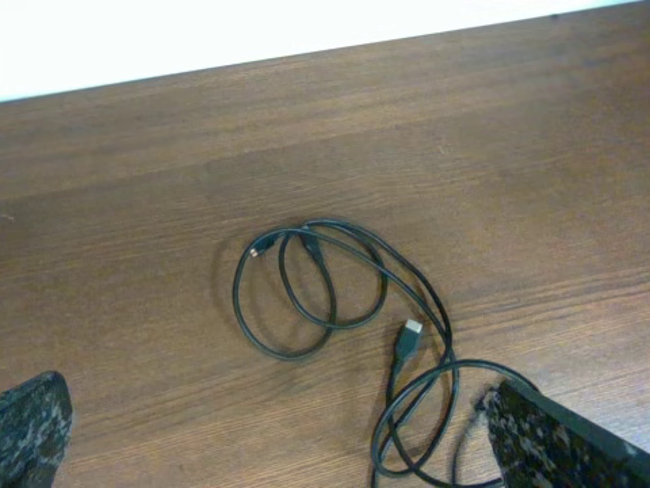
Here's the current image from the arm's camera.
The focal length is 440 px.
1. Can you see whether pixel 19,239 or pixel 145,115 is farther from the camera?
Between pixel 19,239 and pixel 145,115, the one lying at greater depth is pixel 145,115.
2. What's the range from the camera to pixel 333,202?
The distance from the camera to pixel 333,202 is 0.502 m.
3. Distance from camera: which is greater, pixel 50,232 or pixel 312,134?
Between pixel 50,232 and pixel 312,134, the greater distance from the camera belongs to pixel 312,134.
